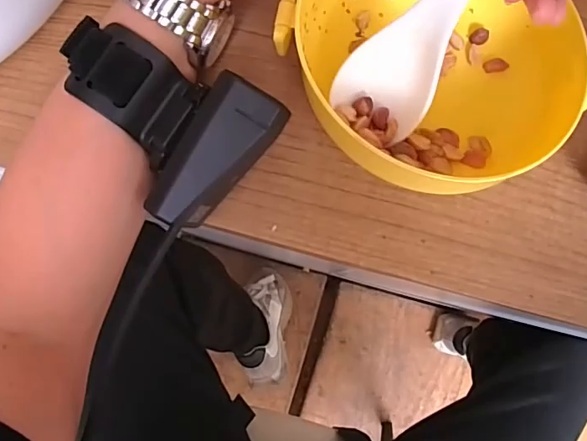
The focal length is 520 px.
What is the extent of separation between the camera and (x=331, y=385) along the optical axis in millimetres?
971

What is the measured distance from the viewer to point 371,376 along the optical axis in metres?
0.96

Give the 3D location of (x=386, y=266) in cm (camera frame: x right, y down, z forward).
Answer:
(4.4, 2.2, 24.1)

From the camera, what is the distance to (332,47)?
246 millimetres

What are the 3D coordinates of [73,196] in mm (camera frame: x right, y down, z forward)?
(-89, -10, 196)

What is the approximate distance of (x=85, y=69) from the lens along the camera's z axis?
0.626 feet

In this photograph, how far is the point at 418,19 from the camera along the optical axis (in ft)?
0.63

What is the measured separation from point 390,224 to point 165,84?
12.1 centimetres

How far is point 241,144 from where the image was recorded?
0.21 m

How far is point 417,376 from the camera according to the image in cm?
96.1

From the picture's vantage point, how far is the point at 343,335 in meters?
0.97

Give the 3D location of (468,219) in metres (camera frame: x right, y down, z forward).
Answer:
(0.085, -0.001, 0.241)

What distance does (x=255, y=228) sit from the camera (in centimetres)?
24.2
